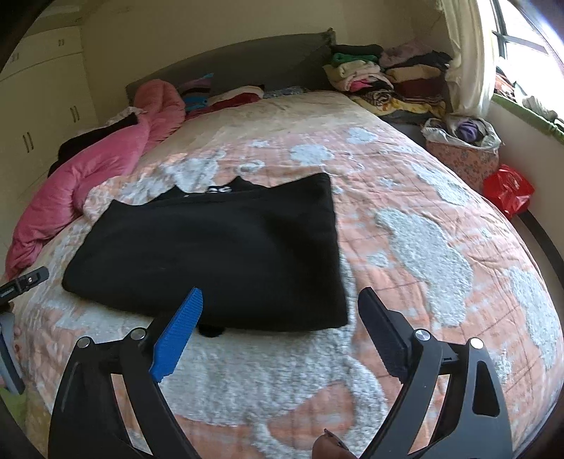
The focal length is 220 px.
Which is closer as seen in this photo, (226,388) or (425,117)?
(226,388)

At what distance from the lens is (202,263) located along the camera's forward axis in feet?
0.71

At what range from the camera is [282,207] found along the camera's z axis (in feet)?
0.90

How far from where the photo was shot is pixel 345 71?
114.0cm

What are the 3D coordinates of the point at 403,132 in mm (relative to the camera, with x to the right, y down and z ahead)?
(849, -684, 1196)

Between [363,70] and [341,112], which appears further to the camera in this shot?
[363,70]

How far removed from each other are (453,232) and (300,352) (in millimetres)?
232

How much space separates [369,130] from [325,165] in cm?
30.6

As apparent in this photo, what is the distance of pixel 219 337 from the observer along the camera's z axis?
16.7 cm

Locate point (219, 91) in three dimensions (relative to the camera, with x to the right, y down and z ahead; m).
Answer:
(-0.522, -1.206, 1.530)

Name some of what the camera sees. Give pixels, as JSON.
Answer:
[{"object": "red bag", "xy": [508, 186]}, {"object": "patterned basket", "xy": [462, 151]}]

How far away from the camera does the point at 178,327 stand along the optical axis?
0.260 feet

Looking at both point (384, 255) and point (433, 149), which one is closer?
point (384, 255)

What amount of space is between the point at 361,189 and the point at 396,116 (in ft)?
4.30

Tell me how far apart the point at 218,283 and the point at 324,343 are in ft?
0.36

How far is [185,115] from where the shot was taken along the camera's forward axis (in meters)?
1.35

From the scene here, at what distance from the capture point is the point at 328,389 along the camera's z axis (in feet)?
0.41

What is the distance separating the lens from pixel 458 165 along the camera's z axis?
0.91 meters
